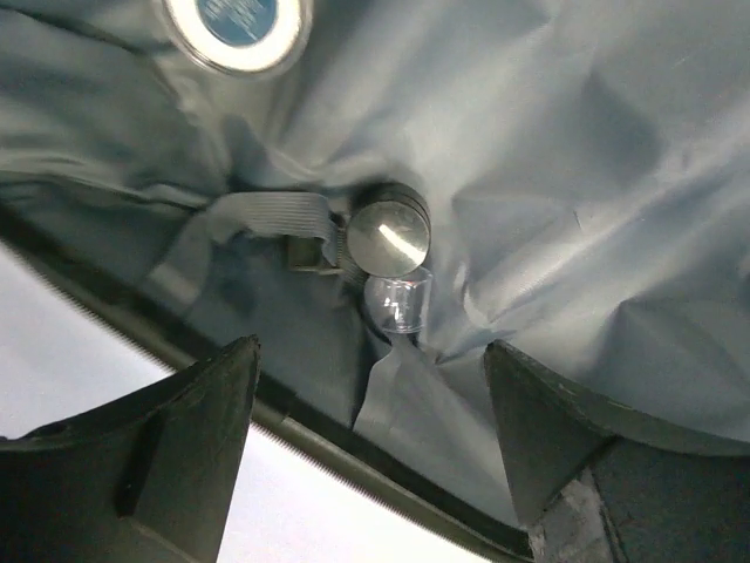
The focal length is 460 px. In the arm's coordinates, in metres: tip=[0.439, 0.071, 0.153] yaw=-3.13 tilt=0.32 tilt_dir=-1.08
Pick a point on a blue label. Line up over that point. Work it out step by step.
Blue label: pixel (238, 22)
Where the gripper would land: (404, 214)
Error right in the image ≈ -0.075 m
Error up in the image ≈ 0.085 m
Image right, in the arm's axes = (cos(yaw), sin(yaw)) = (cos(-3.13), sin(-3.13)) = (-1.000, -0.012)
Image up, in the arm's axes = (-sin(yaw), cos(yaw)) = (0.012, -1.000)
Move = error right * image right + error up * image up = -0.075 * (-1.000, -0.012) + 0.085 * (0.012, -1.000) = (0.076, -0.084) m
Goal = tip + move = (0.439, 0.071) + (0.076, -0.084) = (0.515, -0.013) m
Length of the move = sqrt(0.076^2 + (-0.084)^2) = 0.113 m
Already lined up (within 0.02 m)? 0.113 >= 0.02, so no
